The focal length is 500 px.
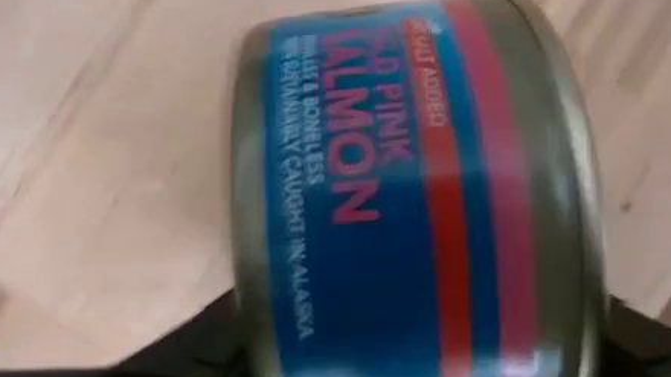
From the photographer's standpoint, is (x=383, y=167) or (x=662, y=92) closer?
(x=383, y=167)

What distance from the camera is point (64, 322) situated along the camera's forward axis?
0.137m

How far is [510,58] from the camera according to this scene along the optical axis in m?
0.069

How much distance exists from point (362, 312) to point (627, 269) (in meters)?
0.121

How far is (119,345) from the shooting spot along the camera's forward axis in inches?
5.46

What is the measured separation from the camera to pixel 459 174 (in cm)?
6.4

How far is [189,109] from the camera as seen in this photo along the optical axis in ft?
0.439

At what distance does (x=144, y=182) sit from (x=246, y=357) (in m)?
0.084

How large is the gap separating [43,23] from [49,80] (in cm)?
1.4

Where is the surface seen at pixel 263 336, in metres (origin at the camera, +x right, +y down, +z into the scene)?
(-0.009, 0.019, 0.066)

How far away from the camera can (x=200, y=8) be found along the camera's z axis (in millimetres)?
131

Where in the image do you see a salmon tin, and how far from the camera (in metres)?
[412, 197], 0.064 metres

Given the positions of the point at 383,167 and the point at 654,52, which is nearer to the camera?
the point at 383,167

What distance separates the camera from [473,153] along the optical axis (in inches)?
2.53

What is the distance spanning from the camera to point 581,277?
0.063m

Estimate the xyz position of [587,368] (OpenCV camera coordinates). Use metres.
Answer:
(0.034, 0.024, 0.065)

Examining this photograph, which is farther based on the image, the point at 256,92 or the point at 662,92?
the point at 662,92
